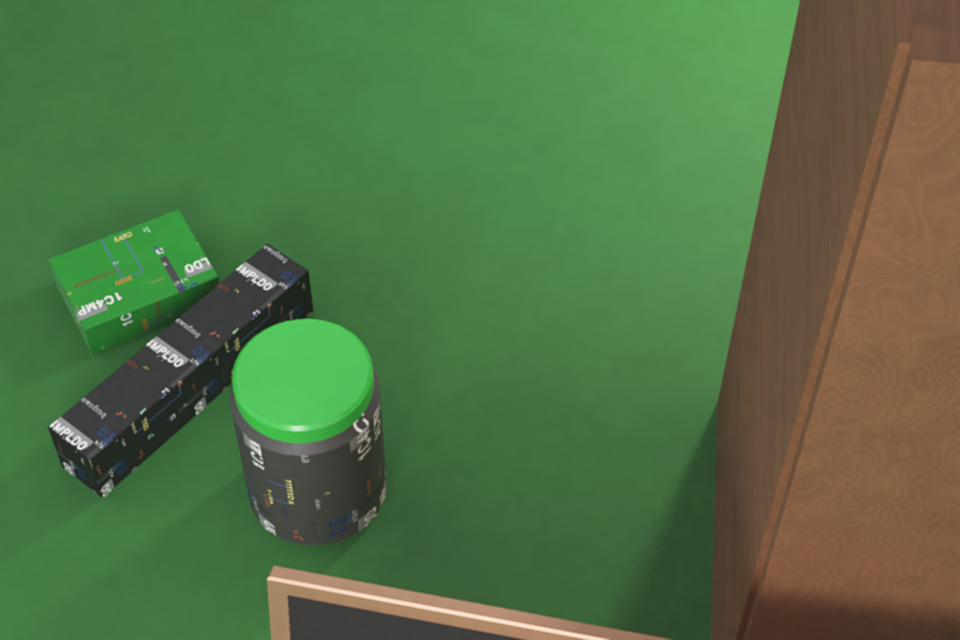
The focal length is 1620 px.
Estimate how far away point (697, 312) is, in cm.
105.1
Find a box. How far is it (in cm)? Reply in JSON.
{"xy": [177, 371], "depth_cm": 96.6}
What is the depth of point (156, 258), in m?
1.04
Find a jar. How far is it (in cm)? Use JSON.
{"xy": [309, 431], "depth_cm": 85.0}
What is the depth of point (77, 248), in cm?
104.7
